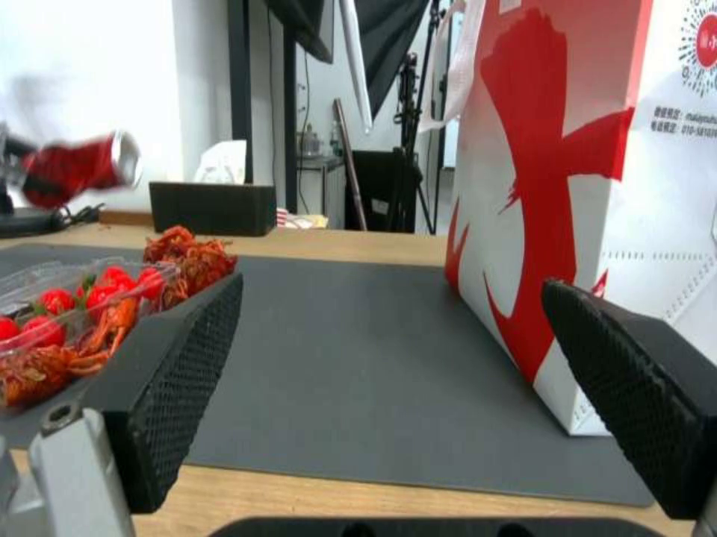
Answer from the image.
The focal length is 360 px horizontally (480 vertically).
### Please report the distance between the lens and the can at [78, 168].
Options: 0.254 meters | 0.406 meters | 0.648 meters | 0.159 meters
0.254 meters

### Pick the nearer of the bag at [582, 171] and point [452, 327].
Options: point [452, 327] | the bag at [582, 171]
the bag at [582, 171]

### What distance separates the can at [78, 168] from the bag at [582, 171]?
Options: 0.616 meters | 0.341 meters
0.341 meters

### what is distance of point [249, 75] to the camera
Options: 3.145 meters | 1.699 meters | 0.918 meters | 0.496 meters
0.918 meters

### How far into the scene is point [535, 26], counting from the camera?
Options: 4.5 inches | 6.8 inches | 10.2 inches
10.2 inches

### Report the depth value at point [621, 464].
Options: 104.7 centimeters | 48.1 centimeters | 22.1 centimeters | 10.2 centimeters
22.1 centimeters

